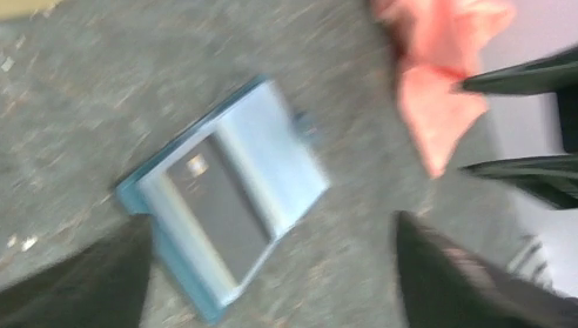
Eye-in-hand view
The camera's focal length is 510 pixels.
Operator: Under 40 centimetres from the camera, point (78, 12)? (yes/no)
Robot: Yes
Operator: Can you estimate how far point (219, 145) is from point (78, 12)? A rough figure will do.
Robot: 11 centimetres
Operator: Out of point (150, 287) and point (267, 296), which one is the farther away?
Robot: Point (267, 296)
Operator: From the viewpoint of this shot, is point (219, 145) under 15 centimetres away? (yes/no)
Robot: No
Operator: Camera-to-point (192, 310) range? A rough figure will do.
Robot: 31 centimetres
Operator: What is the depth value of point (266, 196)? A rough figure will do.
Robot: 35 centimetres
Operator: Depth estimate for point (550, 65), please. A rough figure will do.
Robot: 27 centimetres
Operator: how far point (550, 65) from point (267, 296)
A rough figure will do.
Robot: 23 centimetres
